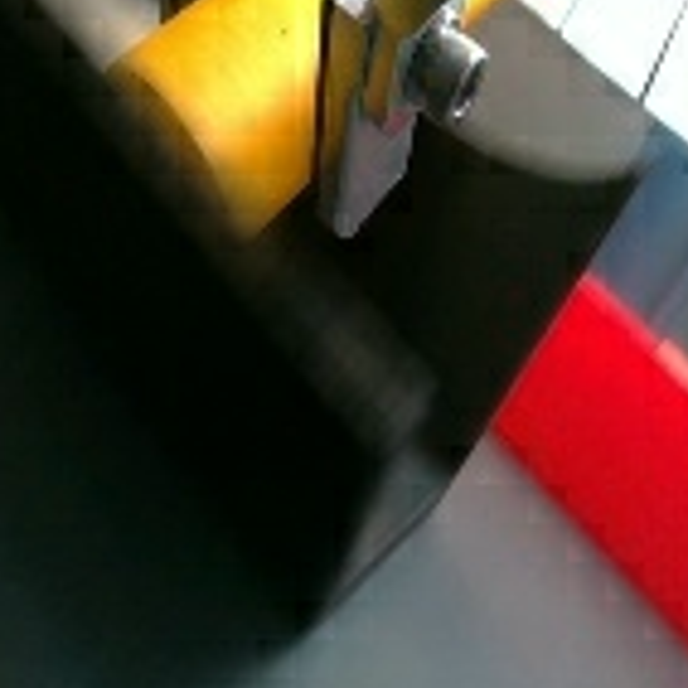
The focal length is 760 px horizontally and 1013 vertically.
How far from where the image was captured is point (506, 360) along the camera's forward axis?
17.7 centimetres

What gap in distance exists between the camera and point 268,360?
90 mm

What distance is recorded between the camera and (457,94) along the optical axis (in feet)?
0.37

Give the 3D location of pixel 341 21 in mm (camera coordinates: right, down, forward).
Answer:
(0, -36, 110)

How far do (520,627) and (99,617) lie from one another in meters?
0.11

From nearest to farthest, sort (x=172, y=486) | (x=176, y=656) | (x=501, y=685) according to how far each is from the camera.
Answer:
(x=176, y=656) → (x=172, y=486) → (x=501, y=685)

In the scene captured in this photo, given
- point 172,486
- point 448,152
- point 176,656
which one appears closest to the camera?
point 176,656

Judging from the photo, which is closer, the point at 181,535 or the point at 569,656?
the point at 181,535

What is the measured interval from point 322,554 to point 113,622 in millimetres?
27

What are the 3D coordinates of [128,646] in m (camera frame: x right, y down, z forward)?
(-0.026, 0.027, 0.090)

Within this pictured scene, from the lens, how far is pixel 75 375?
11.9 centimetres

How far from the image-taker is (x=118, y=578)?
3.78 inches

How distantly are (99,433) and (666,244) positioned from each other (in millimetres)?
235

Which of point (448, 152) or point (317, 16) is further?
point (448, 152)

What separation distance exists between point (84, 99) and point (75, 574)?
4.6 cm

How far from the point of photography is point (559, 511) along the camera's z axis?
0.27 metres

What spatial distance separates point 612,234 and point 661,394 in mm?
55

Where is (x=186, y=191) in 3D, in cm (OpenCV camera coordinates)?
(-1.9, -1.4, 9.1)

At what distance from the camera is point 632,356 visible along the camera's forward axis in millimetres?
257

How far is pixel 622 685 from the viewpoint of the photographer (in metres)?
0.20

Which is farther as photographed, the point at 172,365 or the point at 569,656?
the point at 569,656

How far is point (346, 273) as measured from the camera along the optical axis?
7.39 inches

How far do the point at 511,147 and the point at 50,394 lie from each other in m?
0.11
